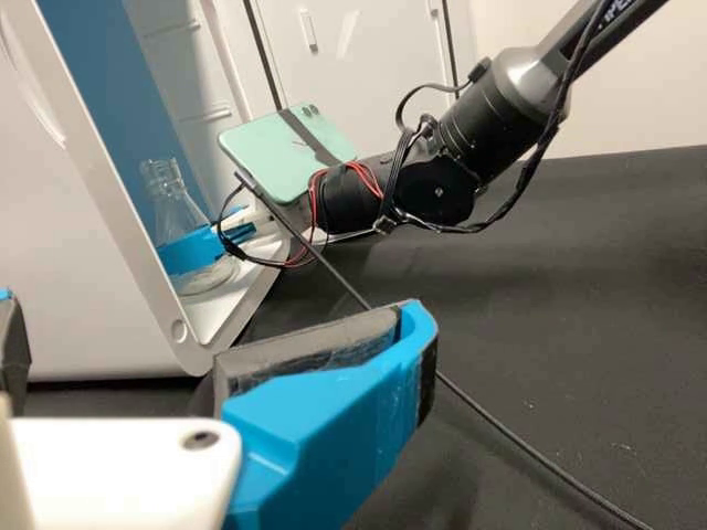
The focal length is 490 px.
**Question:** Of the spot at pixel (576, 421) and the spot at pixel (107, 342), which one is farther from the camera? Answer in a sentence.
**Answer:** Of the spot at pixel (107, 342) and the spot at pixel (576, 421), the one farther from the camera is the spot at pixel (107, 342).

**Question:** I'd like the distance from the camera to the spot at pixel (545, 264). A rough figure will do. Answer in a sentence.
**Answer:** From the lens, the spot at pixel (545, 264) is about 46 cm away.

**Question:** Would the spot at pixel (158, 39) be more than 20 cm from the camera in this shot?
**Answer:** Yes

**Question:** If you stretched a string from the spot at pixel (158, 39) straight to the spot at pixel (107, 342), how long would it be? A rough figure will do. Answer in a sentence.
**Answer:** distance from the spot at pixel (158, 39) to the spot at pixel (107, 342) is roughly 32 cm

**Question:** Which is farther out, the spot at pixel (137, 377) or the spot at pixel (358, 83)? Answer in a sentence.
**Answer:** When the spot at pixel (137, 377) and the spot at pixel (358, 83) are compared by camera distance, the farther is the spot at pixel (358, 83).

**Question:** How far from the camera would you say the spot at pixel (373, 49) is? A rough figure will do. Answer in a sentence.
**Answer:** The estimated depth of the spot at pixel (373, 49) from the camera is 55 cm.

